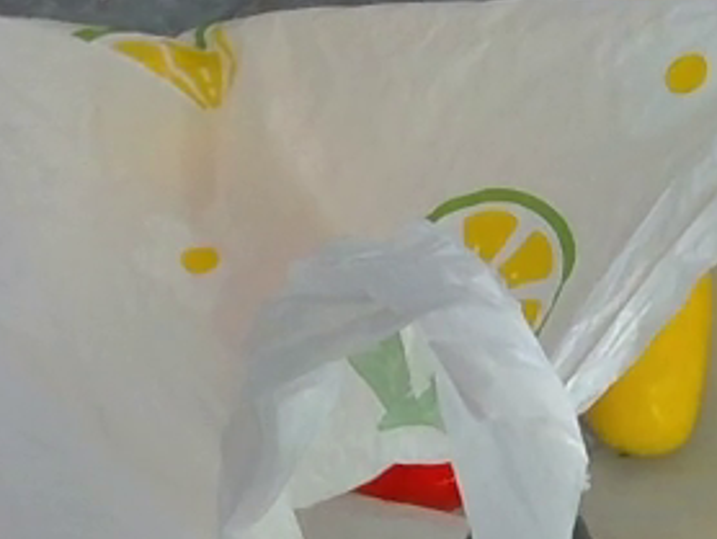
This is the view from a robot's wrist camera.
Estimate the true distance between the point at column 346, row 99 and the point at column 635, row 455. Report lengths in cm. Answer: 19 cm.
Which is the far one, the point at column 535, row 205 or the point at column 60, row 357? Answer: The point at column 60, row 357.
which is nearer, the point at column 579, row 145 or the point at column 207, row 277 Answer: The point at column 579, row 145.
Please report the distance between the lens and the point at column 346, row 99. Report lengths in cm. Answer: 35 cm.
Estimate the camera's range to the point at column 635, row 455. Report lengths in cm. Answer: 41 cm.
camera to the point at column 545, row 426 distance pls
Report lengths in cm. Answer: 11 cm.
